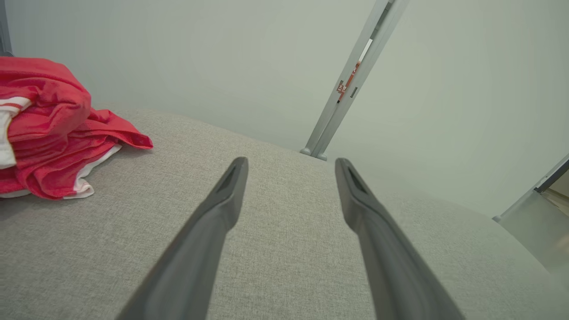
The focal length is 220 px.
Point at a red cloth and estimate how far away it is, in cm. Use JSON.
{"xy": [64, 134], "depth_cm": 18.8}
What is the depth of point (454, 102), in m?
0.704
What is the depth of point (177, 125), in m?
0.386
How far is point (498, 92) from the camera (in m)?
0.684
